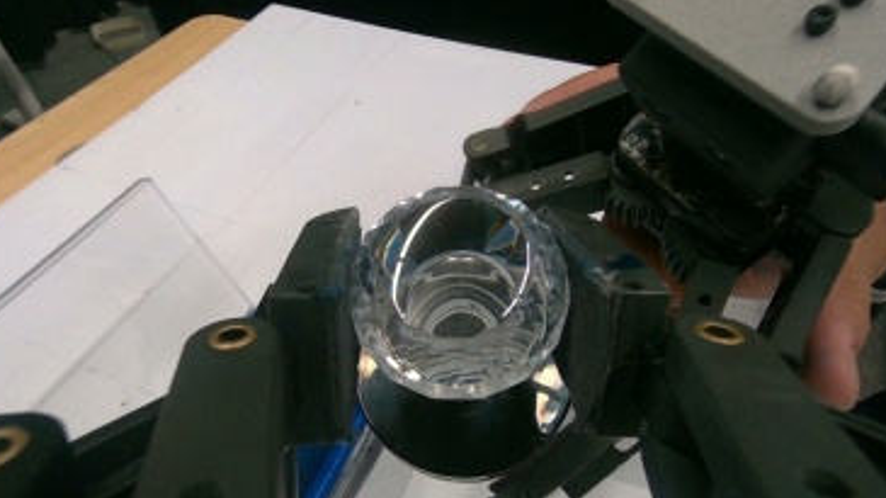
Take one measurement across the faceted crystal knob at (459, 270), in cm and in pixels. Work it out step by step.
True size ~ 4.0 cm
Opposite edges: (459, 188), (459, 397)
Size in the image = 397 - 188 = 209 px
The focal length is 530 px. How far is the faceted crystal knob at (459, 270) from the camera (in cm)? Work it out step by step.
Distance from the camera = focal length * true size / size in the image = 530 * 4.0 / 209 = 10.1 cm
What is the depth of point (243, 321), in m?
0.080
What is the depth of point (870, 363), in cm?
105.2
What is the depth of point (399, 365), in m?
0.092
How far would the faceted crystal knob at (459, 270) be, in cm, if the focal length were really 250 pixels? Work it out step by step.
Distance from the camera = focal length * true size / size in the image = 250 * 4.0 / 209 = 4.8 cm
